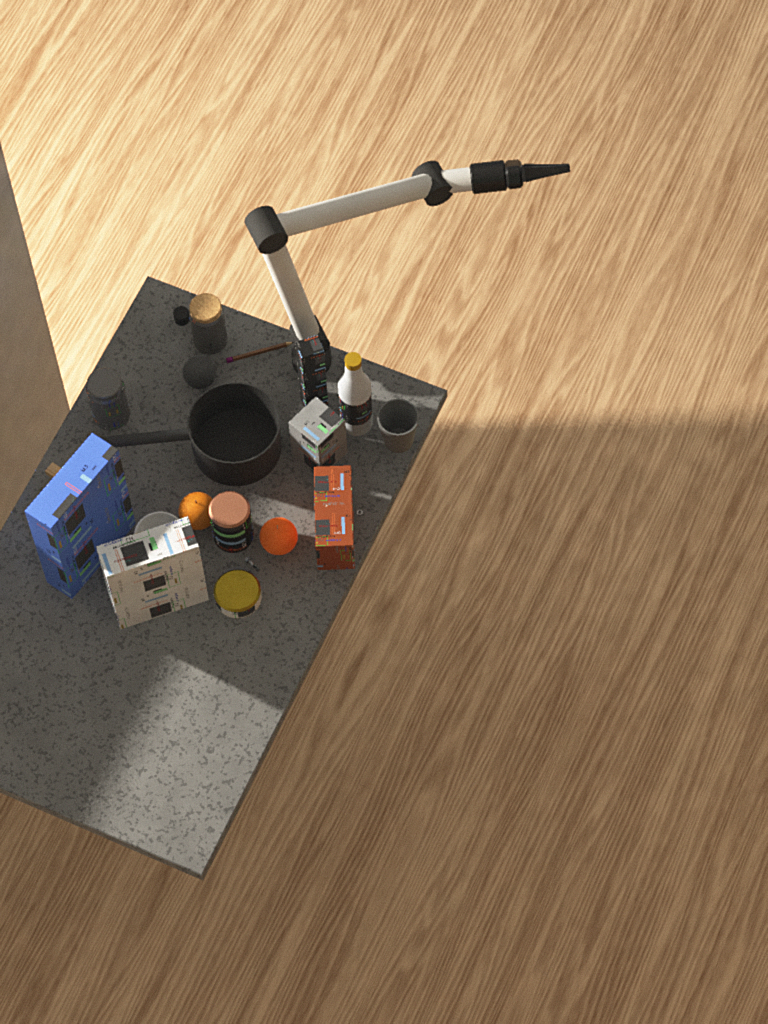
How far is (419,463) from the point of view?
5.77m

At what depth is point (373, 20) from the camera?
20.776 ft

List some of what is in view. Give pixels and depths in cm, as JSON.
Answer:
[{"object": "ball", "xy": [199, 372], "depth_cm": 481.2}]

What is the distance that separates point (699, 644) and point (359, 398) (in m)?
1.23

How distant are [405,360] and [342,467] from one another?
125.6cm

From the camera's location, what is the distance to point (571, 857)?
534.7 centimetres

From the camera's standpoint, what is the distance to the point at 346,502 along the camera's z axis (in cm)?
464.0

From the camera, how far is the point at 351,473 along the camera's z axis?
469.5 centimetres

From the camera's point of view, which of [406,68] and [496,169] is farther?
[406,68]

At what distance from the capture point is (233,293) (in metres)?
5.98

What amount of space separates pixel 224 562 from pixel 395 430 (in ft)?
1.35

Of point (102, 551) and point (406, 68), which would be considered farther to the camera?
point (406, 68)

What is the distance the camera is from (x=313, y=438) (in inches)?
183.82

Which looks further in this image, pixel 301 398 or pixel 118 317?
pixel 118 317

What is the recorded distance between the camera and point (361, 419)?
4.76m

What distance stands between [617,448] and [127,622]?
5.087 feet

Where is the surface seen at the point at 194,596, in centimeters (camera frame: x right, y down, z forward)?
(-33.9, 15.1, 463.1)

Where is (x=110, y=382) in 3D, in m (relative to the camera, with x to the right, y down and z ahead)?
(-0.500, -0.237, 4.730)
